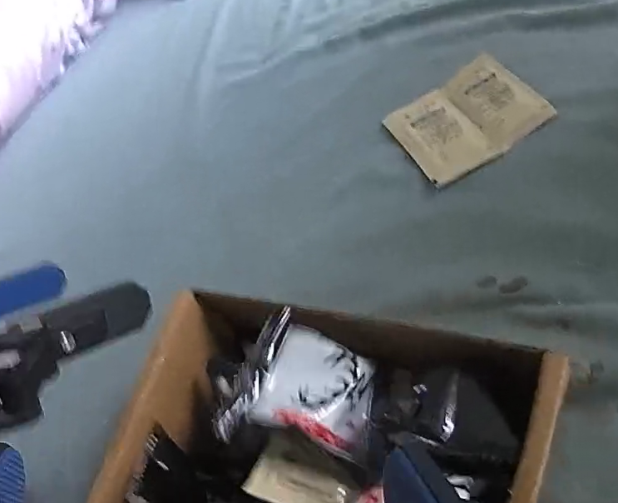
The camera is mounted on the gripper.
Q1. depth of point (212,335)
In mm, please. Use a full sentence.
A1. Point (212,335) sits 250 millimetres from the camera.

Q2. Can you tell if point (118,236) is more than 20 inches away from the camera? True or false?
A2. False

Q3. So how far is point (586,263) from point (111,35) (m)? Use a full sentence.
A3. In the real scene, point (586,263) and point (111,35) are separated by 0.765 metres, point to point.

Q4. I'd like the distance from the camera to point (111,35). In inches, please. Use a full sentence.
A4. Point (111,35) lies at roughly 29.1 inches from the camera.

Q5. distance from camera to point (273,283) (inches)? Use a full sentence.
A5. The depth of point (273,283) is 12.3 inches.

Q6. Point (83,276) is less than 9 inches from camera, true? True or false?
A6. False

